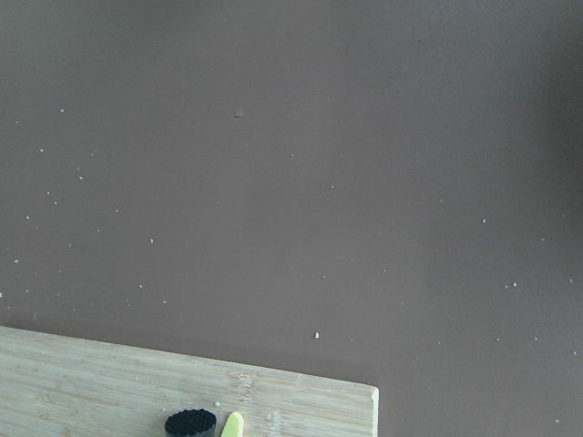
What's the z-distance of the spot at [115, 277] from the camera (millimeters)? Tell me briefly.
The spot at [115, 277] appears at a camera distance of 331 mm.

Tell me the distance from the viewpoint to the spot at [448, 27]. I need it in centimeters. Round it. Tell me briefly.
The spot at [448, 27] sits 25 cm from the camera.

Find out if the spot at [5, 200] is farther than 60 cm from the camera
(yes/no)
no

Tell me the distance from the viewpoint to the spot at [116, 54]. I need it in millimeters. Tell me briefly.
Looking through the camera, the spot at [116, 54] is about 328 mm away.

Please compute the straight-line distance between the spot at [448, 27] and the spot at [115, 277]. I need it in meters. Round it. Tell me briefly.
Between the spot at [448, 27] and the spot at [115, 277], the distance is 0.29 m.

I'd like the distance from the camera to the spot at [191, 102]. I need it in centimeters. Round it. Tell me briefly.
The camera is separated from the spot at [191, 102] by 31 cm.

